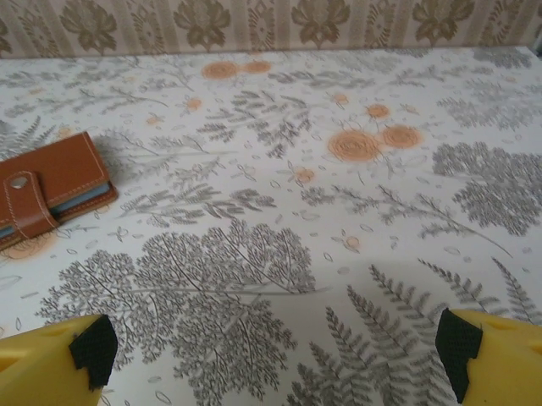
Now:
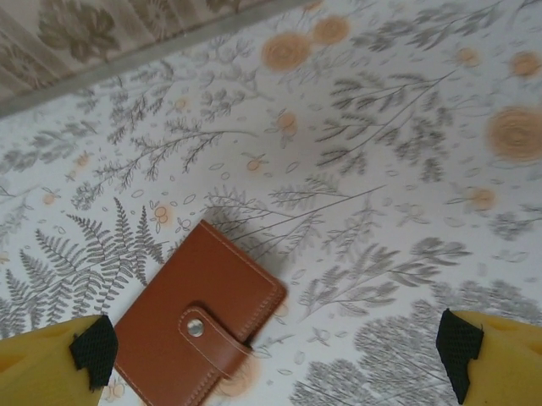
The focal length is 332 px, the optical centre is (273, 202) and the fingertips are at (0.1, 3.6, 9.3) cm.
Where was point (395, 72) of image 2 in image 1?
[286, 95]
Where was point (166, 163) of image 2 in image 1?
[92, 106]
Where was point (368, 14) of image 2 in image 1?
[287, 65]
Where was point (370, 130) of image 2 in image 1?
[248, 120]
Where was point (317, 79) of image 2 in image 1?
[231, 87]
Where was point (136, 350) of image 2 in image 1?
out of view
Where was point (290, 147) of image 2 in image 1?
[185, 117]
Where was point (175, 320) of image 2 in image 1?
[8, 174]
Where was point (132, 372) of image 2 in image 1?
out of view
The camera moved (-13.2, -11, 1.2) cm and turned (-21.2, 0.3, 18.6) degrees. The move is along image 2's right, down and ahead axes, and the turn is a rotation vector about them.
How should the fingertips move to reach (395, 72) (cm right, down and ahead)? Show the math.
Same point in image 1: (286, 95)
Lens distortion: small
With the camera's turn undone = (286, 95) rotated by (21.2, -0.3, -18.6) degrees = (221, -63)
Parallax in x = 221 - 395 = -174 px
Pixels from centre = 221 - 273 = -52 px
Depth = (focal length * move right - pixels from centre * move ahead) / parallax = (332 * (-13.2) - (-52) * 1.2) / (-174) = (-4382.4 - (-62.4)) / (-174) = -4320 / (-174) = 24.8 cm
Right of the camera ~ 9.2 cm
Down from the camera ~ -9.9 cm
From the fingertips = (right, down, depth) - fingertips = (9.2, -9.9, 24.8) - (0.1, 3.6, 9.3) = (9.1, -13.5, 15.5) cm
Would closing now pinch that exact spot? no
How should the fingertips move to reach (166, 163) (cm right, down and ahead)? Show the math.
Same point in image 1: (92, 106)
Lens distortion: small
With the camera's turn undone = (92, 106) rotated by (21.2, -0.3, -18.6) degrees = (14, 32)
Parallax in x = 14 - 166 = -152 px
Pixels from centre = 14 - 273 = -259 px
Depth = (focal length * move right - pixels from centre * move ahead) / parallax = (332 * (-13.2) - (-259) * 1.2) / (-152) = (-4382.4 - (-310.8)) / (-152) = -4071.6 / (-152) = 26.8 cm
Right of the camera = (x - centre x) * depth / focal length = (166 - 273) * 26.8 / 332 = -8.6 cm
Down from the camera = (y - centre y) * depth / focal length = (163 - 202) * 26.8 / 332 = -3.1 cm
From the fingertips = (right, down, depth) - fingertips = (-8.6, -3.1, 26.8) - (0.1, 3.6, 9.3) = (-8.7, -6.7, 17.5) cm
Would closing now pinch that exact spot? no
